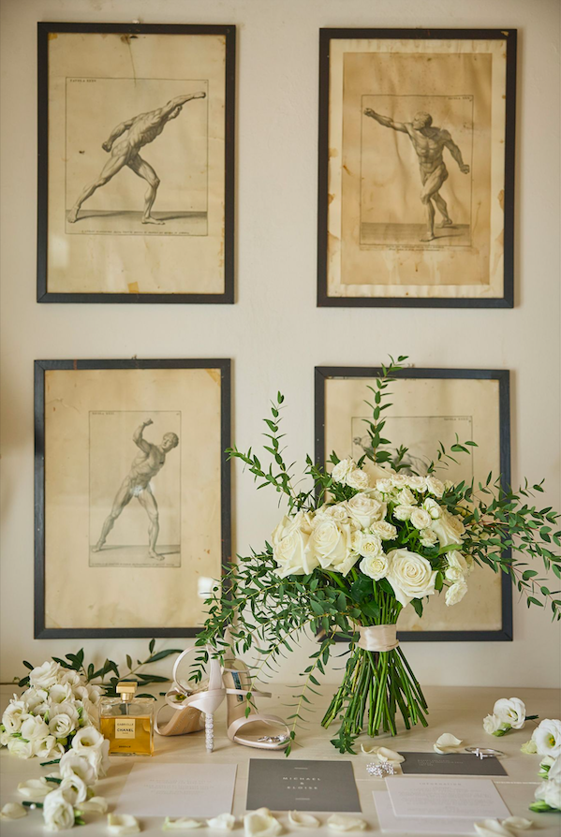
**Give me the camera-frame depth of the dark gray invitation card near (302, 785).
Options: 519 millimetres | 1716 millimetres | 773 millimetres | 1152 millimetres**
1152 millimetres

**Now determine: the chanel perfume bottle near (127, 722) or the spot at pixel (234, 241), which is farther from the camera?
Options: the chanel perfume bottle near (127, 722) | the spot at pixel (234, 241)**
the spot at pixel (234, 241)

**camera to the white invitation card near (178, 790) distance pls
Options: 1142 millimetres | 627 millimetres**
1142 millimetres

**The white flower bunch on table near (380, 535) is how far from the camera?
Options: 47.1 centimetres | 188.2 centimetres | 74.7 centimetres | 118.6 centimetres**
118.6 centimetres

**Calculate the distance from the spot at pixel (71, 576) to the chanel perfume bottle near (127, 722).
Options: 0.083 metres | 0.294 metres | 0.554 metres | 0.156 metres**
0.294 metres

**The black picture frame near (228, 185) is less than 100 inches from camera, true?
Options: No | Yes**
Yes

